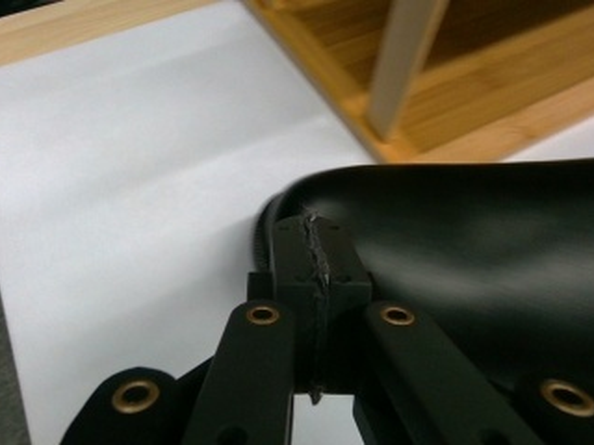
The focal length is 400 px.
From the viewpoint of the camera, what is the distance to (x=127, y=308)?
18.3 cm

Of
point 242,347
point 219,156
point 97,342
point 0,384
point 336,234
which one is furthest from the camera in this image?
point 0,384

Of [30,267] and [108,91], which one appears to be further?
[108,91]

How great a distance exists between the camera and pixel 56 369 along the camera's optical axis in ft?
0.555

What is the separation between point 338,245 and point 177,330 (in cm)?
11.9

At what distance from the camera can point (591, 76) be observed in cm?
26.5

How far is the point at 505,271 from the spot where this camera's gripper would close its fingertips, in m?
0.087

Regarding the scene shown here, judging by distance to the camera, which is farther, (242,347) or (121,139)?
(121,139)

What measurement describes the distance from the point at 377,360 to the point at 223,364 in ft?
0.083

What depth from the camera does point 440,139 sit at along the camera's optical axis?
0.755ft

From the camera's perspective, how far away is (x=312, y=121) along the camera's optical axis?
241mm

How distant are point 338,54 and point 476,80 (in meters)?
0.087

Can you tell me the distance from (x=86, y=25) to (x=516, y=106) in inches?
11.51

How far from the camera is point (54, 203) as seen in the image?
8.19 inches

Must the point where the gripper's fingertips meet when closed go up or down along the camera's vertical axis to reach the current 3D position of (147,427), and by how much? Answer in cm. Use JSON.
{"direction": "down", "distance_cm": 1.9}

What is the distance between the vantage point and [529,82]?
25.9cm

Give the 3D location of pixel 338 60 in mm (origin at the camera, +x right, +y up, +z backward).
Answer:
(27, 105, -263)

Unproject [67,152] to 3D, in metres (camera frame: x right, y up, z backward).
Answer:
(-0.133, 0.040, -0.224)

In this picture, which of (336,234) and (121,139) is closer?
(336,234)

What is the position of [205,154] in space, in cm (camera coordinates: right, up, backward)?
(-5.3, 3.9, -22.7)

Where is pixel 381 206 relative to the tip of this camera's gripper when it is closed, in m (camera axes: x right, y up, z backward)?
(0.033, 0.014, -0.054)

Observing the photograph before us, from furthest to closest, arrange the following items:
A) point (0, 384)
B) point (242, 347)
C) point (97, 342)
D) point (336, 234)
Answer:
point (0, 384), point (97, 342), point (336, 234), point (242, 347)

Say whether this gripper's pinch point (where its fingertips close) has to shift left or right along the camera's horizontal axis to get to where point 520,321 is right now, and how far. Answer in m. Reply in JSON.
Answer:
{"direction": "right", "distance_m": 0.075}

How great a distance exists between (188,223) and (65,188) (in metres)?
0.074

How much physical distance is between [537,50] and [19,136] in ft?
1.092

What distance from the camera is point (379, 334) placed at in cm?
6.8

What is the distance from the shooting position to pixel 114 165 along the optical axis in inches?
8.69
